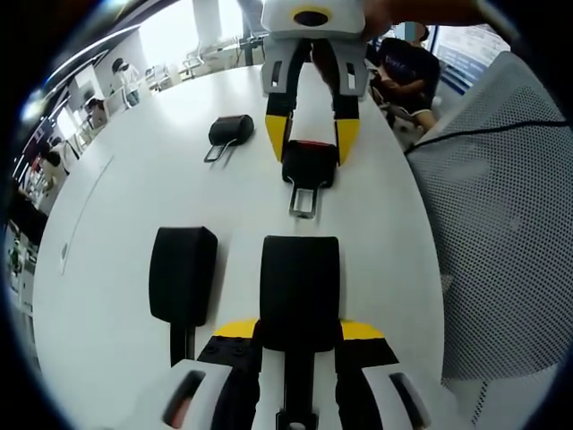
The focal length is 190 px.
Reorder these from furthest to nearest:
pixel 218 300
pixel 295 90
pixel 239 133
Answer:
1. pixel 239 133
2. pixel 295 90
3. pixel 218 300

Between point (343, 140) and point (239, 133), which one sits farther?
point (239, 133)

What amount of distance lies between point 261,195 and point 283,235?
0.152ft

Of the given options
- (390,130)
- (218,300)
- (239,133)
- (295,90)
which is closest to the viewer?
(218,300)

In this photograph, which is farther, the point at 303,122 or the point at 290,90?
the point at 303,122

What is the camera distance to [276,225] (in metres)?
0.16

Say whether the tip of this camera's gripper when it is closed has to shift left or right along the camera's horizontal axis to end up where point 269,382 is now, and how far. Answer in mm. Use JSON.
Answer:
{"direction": "left", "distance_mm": 21}

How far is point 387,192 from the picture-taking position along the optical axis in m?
0.17

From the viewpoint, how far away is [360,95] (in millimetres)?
134

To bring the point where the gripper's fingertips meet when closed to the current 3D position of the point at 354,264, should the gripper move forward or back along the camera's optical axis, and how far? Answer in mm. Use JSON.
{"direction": "forward", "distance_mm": 26}

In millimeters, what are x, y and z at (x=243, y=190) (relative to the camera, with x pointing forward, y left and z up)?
(178, 49, 38)

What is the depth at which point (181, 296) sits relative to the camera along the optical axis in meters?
0.11

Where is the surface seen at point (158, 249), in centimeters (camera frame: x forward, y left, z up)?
(11.9, 10.6, -1.6)

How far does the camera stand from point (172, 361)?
0.323ft

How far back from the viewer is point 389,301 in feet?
0.41

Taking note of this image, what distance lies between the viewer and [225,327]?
0.09m

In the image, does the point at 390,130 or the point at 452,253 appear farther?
the point at 390,130

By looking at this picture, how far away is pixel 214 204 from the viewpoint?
17.2 centimetres

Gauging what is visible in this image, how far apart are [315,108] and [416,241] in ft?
0.78

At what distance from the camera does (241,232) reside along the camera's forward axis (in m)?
0.16

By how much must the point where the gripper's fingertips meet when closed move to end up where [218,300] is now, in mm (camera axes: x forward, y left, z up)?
(15, 62, 3)

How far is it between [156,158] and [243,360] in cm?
29.5

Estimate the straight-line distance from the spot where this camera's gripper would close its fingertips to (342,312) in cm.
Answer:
3.3

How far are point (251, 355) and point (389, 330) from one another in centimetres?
10.5

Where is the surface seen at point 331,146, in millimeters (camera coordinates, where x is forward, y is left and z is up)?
(171, -37, 81)

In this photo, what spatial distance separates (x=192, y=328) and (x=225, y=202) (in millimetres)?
118

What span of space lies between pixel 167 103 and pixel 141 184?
1.114ft
